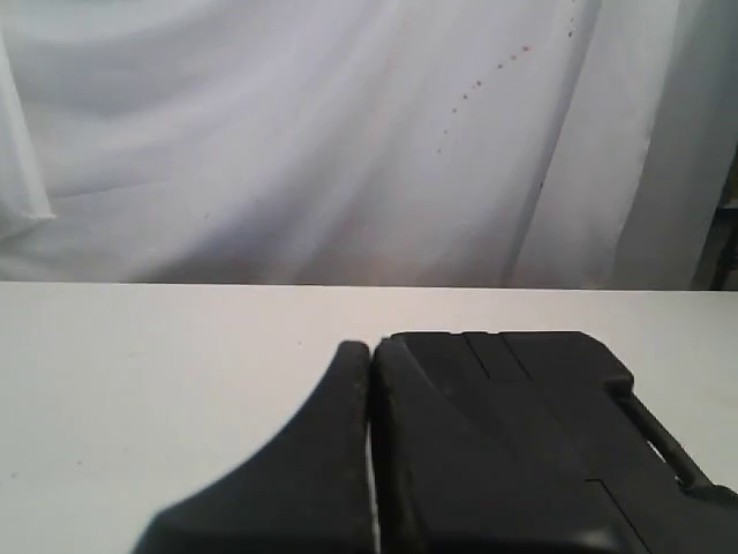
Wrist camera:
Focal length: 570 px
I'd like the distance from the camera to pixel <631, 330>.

67.2 centimeters or so.

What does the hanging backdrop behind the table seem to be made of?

White fabric or plastic sheeting

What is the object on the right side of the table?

It looks like a black hard case with a handle along its side.

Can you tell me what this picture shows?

A black case-like object with a handle rests on a white tabletop, with dark gripper fingers in the foreground and a spotted whitish sheet hanging behind.

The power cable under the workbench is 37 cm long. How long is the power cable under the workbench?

The power cable is 37 cm long.

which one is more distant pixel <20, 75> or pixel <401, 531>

That would be pixel <20, 75>.

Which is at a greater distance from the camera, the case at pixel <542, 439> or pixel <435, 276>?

That would be pixel <435, 276>.

